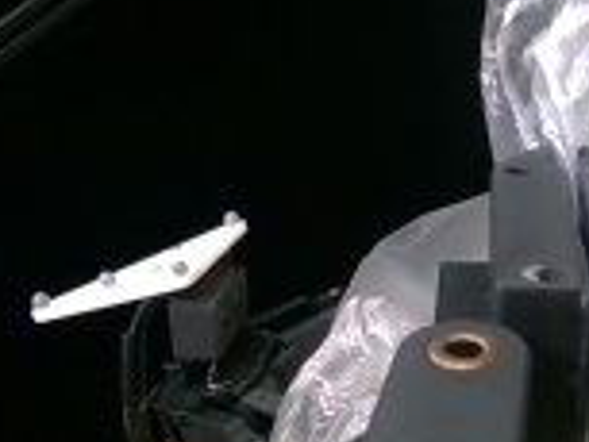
Prompt: Along the viewing direction, how far away is pixel (406,132)? Spell it out.
Response: one hundred sixteen centimetres

Prompt: distance from camera to pixel (359,144)? Spell it out.
Response: one hundred sixteen centimetres

Prompt: How far do you reckon pixel (386,36) is from pixel (406,132)? Spell it out.
Response: fourteen centimetres

Prompt: What's the range from the camera to pixel (433,71)? Spell it out.
Response: one hundred fourteen centimetres

